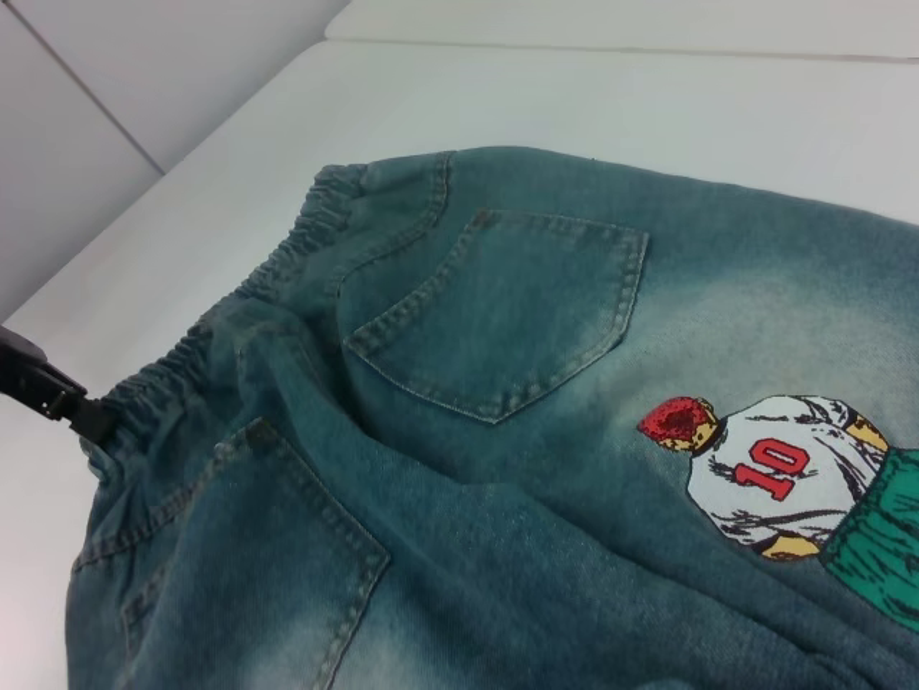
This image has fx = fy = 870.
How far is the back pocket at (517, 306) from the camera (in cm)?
42.1
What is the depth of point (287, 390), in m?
0.434
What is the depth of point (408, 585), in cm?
33.9
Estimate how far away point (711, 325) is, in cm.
34.5
